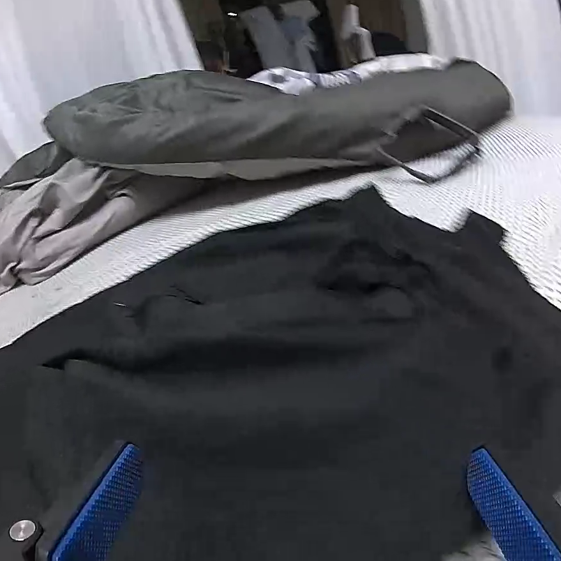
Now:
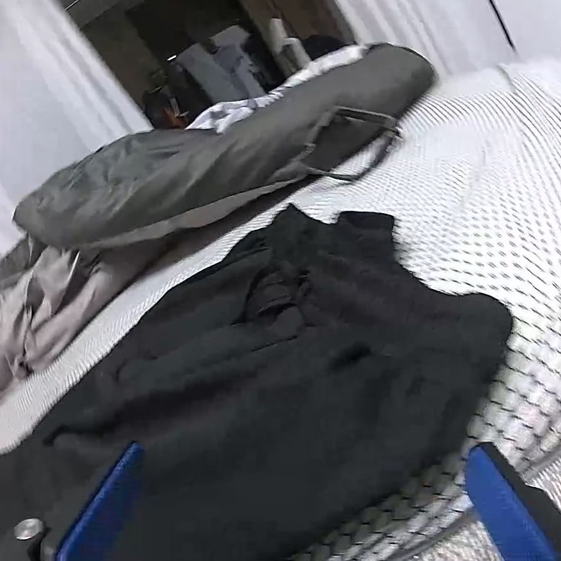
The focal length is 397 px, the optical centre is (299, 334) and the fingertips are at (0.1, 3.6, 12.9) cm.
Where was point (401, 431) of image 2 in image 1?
[542, 445]
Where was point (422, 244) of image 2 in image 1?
[523, 266]
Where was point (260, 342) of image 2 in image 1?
[354, 315]
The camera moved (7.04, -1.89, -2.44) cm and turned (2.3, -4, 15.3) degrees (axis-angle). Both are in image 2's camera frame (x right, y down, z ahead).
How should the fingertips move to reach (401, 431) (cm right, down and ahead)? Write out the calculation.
Same point in image 1: (542, 445)
Lens distortion: too large to triangulate
Depth ≈ 13.7 cm
Right of the camera ≈ 3.7 cm
Down from the camera ≈ 3.5 cm
Offset = (right, down, depth) − fingertips = (3.7, 3.5, 13.7) − (0.1, 3.6, 12.9) = (3.6, -0.1, 0.8) cm
Between the fingers? maybe
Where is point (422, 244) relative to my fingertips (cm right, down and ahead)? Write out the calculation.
Same point in image 1: (523, 266)
Lens distortion: too large to triangulate
Depth ≈ 26.9 cm
Right of the camera ≈ 8.8 cm
Down from the camera ≈ -6.4 cm
Offset = (right, down, depth) − fingertips = (8.8, -6.4, 26.9) − (0.1, 3.6, 12.9) = (8.7, -10.0, 14.0) cm
Between the fingers? no
